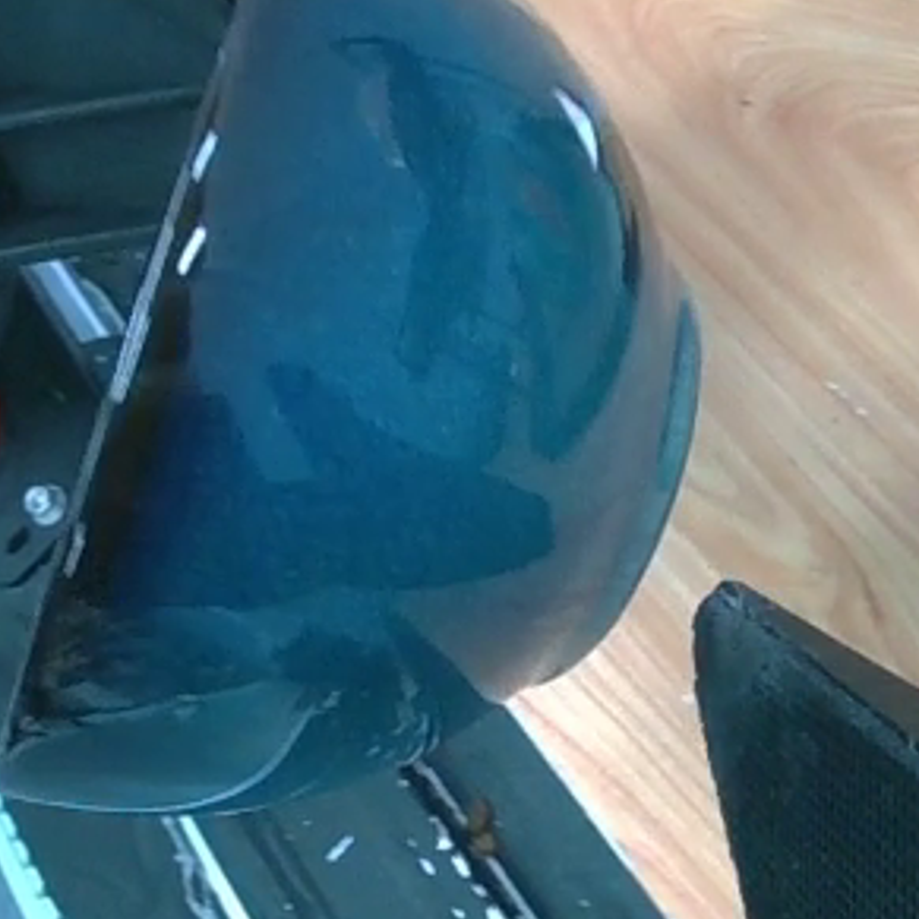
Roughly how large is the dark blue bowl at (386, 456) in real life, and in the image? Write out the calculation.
Actual span ≈ 9.0 cm
Edge pixels: (272, 799), (531, 17)
Span in the image = √((531 − 272)² + (799 − 17)²) = 824 px
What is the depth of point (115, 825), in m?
0.409
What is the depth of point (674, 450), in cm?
17.1
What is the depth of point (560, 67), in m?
0.153
